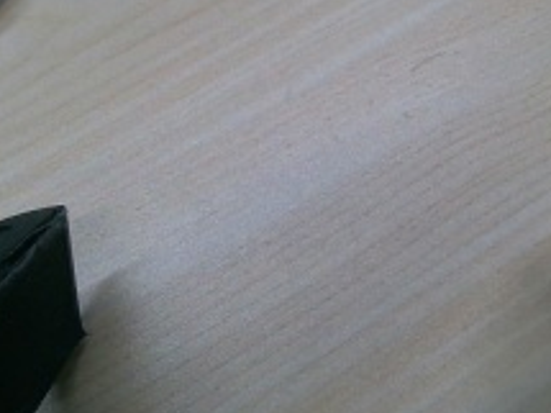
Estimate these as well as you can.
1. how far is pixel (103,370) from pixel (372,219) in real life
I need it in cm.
5.5 centimetres.
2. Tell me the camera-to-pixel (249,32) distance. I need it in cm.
12.8 centimetres.
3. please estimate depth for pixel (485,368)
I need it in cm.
9.4 centimetres.
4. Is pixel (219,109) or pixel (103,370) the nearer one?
Pixel (103,370).
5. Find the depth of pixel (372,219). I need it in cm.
10.6 centimetres.
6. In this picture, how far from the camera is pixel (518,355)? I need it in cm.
9.4 centimetres.
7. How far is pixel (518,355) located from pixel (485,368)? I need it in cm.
0.6 centimetres.
